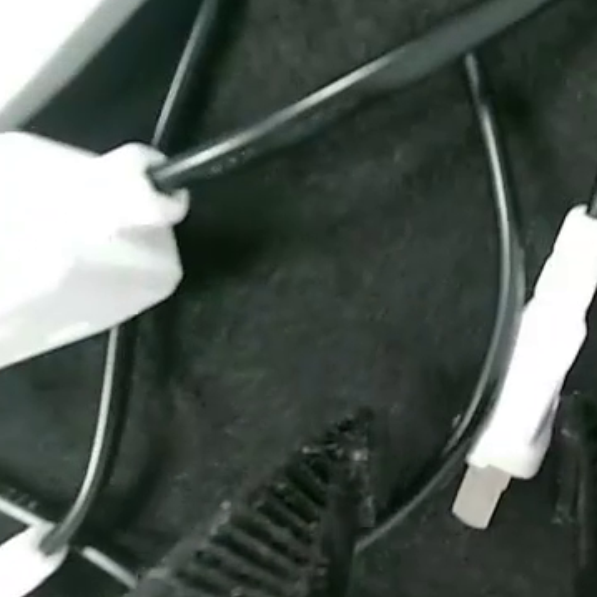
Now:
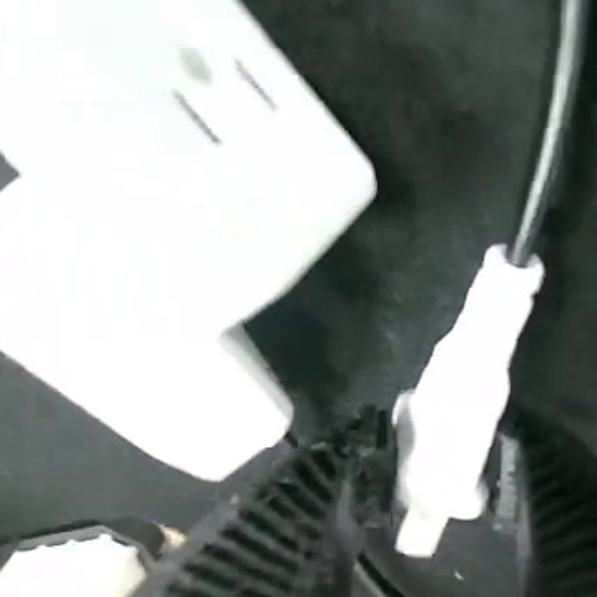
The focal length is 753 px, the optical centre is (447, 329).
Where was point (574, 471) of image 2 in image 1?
on the gripper
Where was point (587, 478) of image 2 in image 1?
on the gripper
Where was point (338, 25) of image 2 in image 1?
out of view
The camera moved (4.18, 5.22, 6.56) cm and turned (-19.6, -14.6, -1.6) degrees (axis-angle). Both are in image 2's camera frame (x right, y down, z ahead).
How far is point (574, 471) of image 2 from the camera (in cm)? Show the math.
Match in image 1: it moves with the camera, so can't triangulate
Depth by eye ≈ 11.0 cm
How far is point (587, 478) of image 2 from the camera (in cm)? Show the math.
Match in image 1: it moves with the camera, so can't triangulate
Depth by eye ≈ 10.8 cm
